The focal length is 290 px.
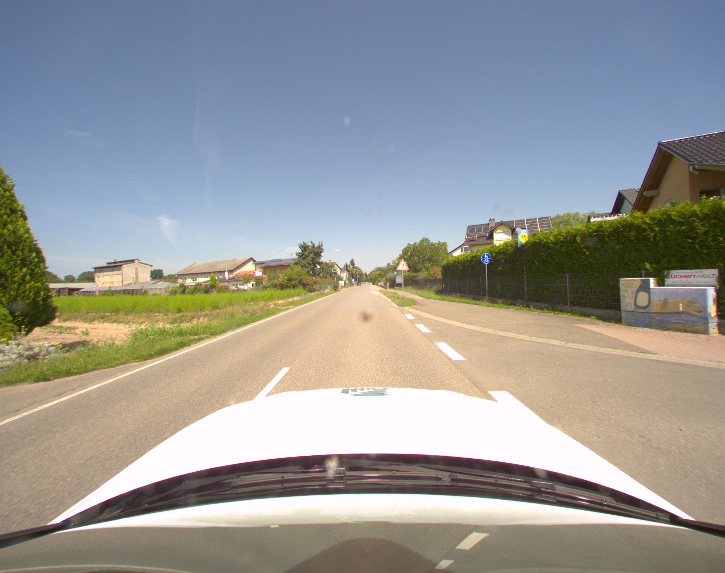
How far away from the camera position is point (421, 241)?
58079mm

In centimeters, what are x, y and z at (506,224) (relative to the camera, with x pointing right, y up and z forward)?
(2230, 956, 4462)

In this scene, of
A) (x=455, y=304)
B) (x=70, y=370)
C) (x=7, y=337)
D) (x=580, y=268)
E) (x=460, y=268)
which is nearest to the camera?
(x=70, y=370)

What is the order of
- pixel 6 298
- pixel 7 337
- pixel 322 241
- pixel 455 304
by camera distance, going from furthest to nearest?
pixel 322 241, pixel 455 304, pixel 6 298, pixel 7 337

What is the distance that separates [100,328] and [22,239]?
11.5 metres

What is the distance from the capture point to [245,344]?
745 centimetres

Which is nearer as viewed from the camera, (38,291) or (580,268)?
(38,291)

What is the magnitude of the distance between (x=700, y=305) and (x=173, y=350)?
1318 centimetres

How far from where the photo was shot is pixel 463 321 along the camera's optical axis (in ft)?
34.1

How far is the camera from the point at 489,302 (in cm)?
1605

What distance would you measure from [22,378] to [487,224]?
54853mm

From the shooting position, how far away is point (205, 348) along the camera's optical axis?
7.21 metres

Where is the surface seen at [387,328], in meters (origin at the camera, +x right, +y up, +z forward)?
(0.81, -1.32, 9.35)

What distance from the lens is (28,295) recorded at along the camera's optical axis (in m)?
7.79

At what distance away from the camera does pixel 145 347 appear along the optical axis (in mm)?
7133

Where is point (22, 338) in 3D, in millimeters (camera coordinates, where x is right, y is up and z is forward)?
(-7844, -1189, 6566)

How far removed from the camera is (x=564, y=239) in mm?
11057

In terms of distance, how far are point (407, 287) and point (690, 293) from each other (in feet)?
125

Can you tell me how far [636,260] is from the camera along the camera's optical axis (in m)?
8.81

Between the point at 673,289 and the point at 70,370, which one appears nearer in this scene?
the point at 70,370

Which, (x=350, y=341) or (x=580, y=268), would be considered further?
(x=580, y=268)

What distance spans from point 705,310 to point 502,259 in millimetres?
8640

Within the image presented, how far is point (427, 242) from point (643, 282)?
4994 cm
